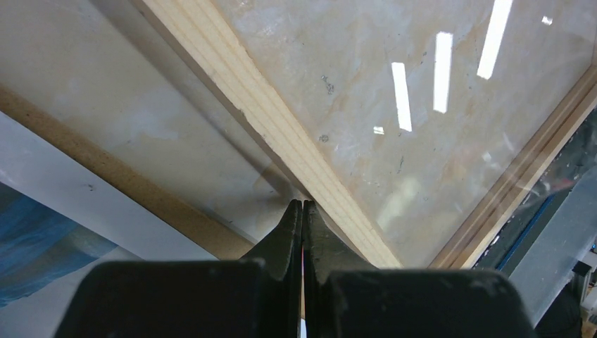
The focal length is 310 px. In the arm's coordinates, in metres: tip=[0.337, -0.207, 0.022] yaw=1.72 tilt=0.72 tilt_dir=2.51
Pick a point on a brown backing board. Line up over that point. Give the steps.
Brown backing board: at (224, 244)
Going straight down, the gripper lands at: (296, 203)
Gap right in the picture ≈ -0.039 m
Gap up in the picture ≈ -0.009 m
Picture right, in the arm's axes = (cos(yaw), sin(yaw)) = (cos(1.72), sin(1.72)) = (-0.149, 0.989)
Picture up, in the arm's axes = (-sin(yaw), cos(yaw)) = (-0.989, -0.149)
Move = gap right * picture right + gap up * picture up = -0.039 * (-0.149, 0.989) + (-0.009) * (-0.989, -0.149) = (0.015, -0.037) m
Target = tip + move = (0.337, -0.207) + (0.015, -0.037) = (0.352, -0.244) m
Distance to move = sqrt(0.015^2 + (-0.037)^2) = 0.040 m
Already lined up (within 0.02 m)? 0.040 >= 0.02, so no
